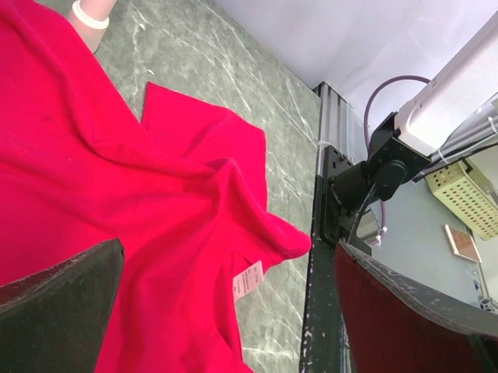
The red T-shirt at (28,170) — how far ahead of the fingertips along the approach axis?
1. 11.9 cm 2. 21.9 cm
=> 1
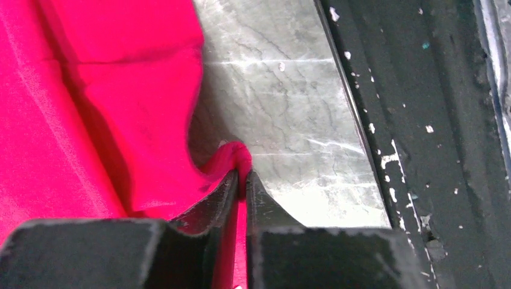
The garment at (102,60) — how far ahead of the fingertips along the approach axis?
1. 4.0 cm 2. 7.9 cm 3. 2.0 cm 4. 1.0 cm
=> 1
